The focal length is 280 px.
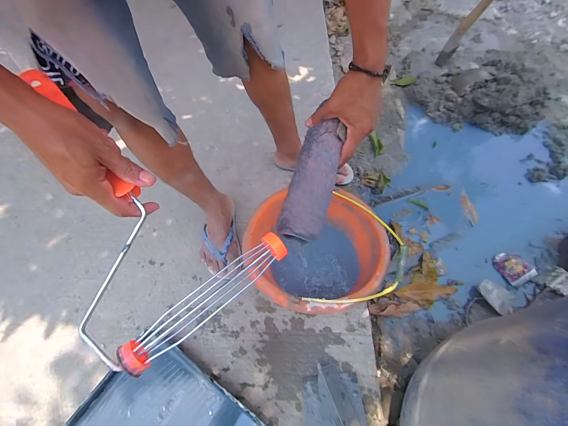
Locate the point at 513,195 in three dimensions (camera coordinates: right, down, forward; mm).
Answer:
(828, -63, 1004)

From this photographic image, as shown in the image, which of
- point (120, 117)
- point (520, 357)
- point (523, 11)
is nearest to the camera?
point (520, 357)

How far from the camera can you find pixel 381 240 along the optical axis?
57.2 centimetres

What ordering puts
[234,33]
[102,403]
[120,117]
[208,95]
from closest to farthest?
[120,117]
[234,33]
[102,403]
[208,95]

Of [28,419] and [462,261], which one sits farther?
[462,261]

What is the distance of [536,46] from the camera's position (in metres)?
1.38

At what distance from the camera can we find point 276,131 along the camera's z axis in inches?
30.79

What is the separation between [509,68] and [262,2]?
1.27 meters

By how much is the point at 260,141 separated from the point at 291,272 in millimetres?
525

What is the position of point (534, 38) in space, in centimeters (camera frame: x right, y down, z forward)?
(125.7, -87.4, 139.6)

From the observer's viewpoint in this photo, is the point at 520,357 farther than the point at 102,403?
No

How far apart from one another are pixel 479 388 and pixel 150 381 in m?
0.61

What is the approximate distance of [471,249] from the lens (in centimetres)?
89.3

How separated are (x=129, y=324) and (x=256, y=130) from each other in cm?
72.8

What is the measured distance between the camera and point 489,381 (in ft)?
1.08

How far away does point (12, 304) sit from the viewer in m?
0.74

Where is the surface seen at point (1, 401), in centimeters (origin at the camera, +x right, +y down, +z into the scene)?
(-62.8, 41.9, 61.8)

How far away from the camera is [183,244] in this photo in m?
0.80

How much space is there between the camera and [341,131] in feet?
1.35

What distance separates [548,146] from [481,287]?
714 millimetres

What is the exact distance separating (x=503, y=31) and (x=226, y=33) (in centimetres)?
168.9

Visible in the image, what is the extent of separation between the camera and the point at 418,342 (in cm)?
73.5

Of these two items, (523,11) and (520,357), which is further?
(523,11)
